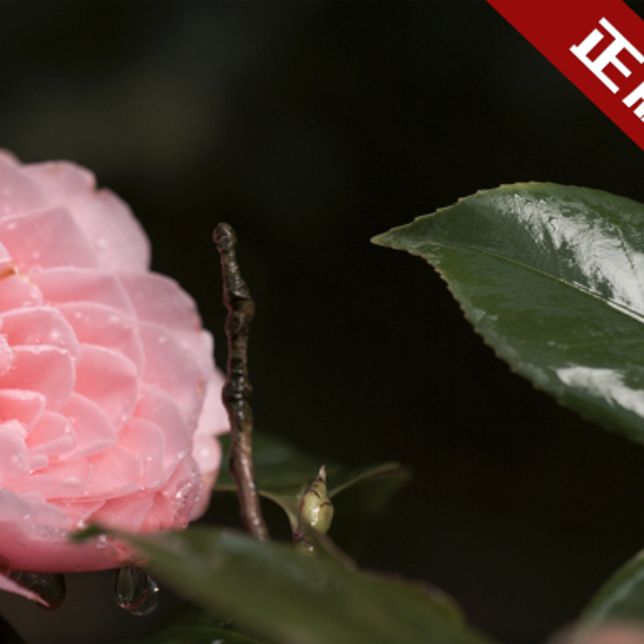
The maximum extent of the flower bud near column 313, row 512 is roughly 1.3cm.
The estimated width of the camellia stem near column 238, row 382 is 0.4cm.
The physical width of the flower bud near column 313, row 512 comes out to 0.5cm.
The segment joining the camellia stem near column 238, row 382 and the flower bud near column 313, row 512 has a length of 2.2cm.
